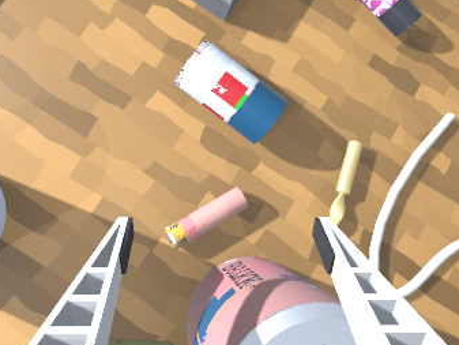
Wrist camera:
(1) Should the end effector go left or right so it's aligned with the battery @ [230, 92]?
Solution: right
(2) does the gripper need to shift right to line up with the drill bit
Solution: Yes.
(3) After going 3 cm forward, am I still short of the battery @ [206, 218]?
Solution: Yes.
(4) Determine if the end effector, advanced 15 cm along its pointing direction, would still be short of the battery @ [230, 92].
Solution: No.
